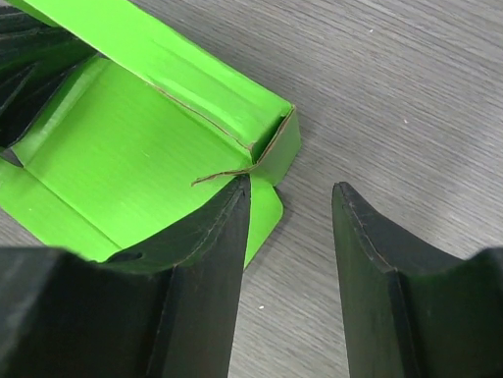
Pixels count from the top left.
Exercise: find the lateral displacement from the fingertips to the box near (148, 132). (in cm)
8.2 cm left.
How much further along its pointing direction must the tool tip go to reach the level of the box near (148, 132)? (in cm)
6.2 cm.
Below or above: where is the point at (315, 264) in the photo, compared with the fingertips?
Below.
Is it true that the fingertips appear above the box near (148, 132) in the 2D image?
No.
